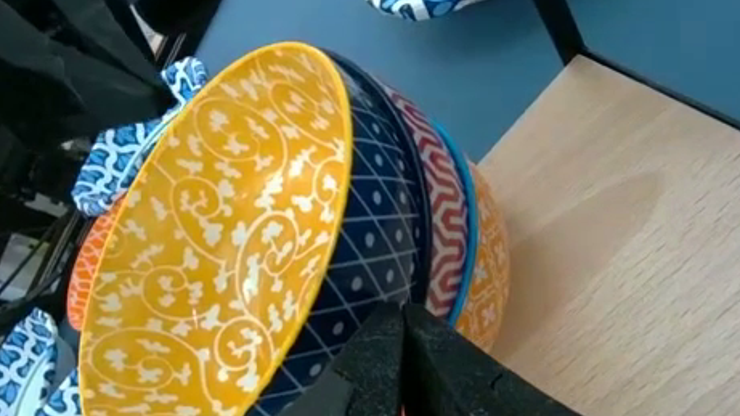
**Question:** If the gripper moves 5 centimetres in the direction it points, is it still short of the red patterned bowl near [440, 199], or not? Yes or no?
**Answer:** No

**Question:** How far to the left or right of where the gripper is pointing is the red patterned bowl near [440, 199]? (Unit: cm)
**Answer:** Just about 1.1 centimetres right.

